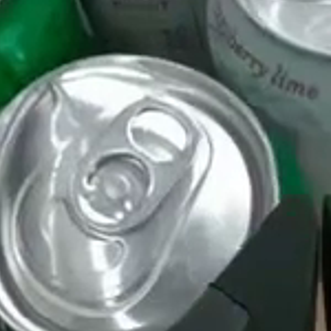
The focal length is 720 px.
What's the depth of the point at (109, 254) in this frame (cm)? I'd say 11.6 cm.
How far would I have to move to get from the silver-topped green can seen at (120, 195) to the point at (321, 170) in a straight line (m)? They're about 0.054 m apart.
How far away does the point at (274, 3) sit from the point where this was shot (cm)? 13.6 cm from the camera.
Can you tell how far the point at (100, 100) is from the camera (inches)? The point at (100, 100) sits about 5.0 in away.
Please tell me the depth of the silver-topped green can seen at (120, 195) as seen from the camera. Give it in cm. Somewhere near 11.8 cm.
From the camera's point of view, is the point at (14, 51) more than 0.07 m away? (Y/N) Y
